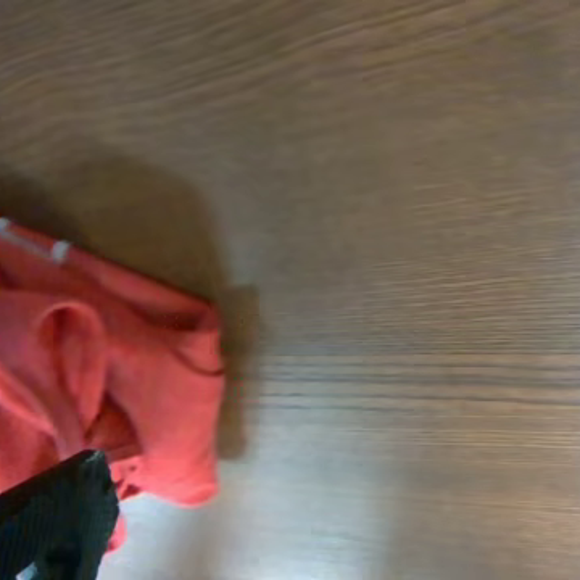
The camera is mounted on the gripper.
Do I correct left or right to get aligned with the ribbed red cloth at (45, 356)? Answer in JSON.
=> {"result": "left"}
Determine the axial distance between the fingertips and the ribbed red cloth. I need it in mm. No need to be exact. Answer in JSON.
=> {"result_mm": 161}
